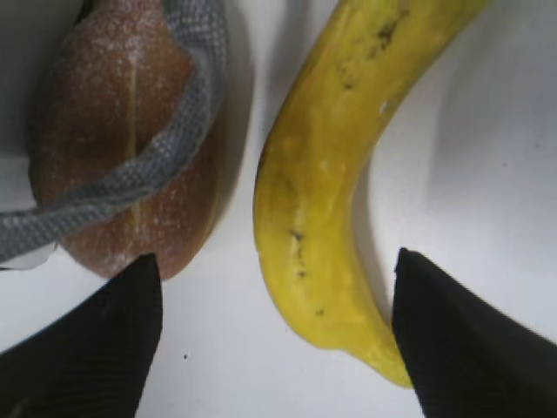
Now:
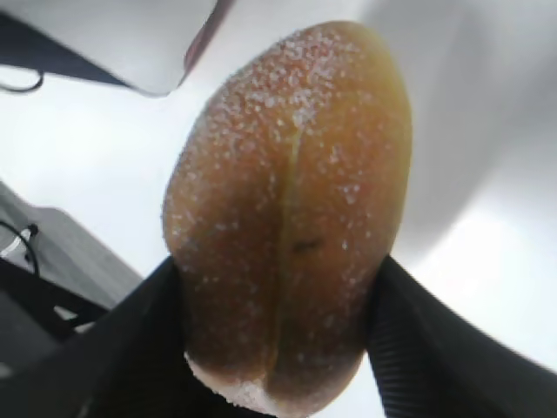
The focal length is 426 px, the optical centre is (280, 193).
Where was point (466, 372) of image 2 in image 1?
on the gripper
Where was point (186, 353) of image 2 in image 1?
on the gripper
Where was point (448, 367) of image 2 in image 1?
on the gripper
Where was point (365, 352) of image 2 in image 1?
on the gripper
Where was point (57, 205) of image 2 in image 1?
out of view
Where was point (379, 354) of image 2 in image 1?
on the gripper
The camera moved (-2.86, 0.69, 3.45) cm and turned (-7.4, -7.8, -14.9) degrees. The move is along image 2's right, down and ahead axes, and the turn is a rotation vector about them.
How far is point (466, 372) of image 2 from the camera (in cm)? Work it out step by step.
Match in image 1: it moves with the camera, so can't triangulate
Depth by eye: about 6.6 cm
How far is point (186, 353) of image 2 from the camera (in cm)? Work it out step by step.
Match in image 1: it moves with the camera, so can't triangulate
Depth by eye: about 10.8 cm
